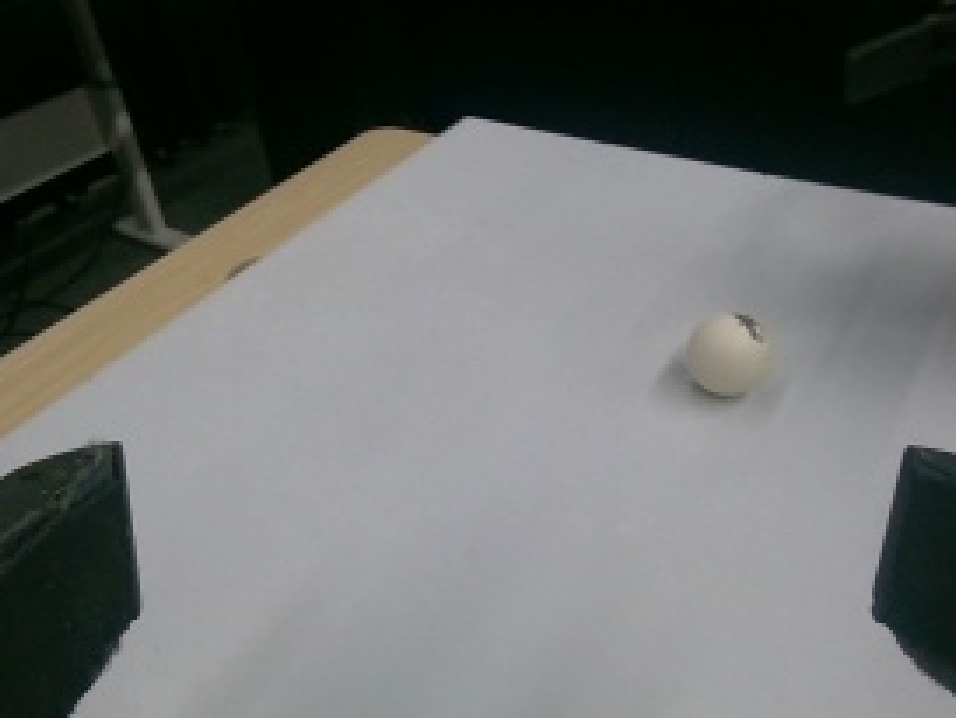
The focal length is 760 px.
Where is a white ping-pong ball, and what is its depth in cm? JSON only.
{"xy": [730, 351], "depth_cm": 35.4}
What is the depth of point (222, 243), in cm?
56.4
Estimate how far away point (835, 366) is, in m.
0.393
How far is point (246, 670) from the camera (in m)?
0.290
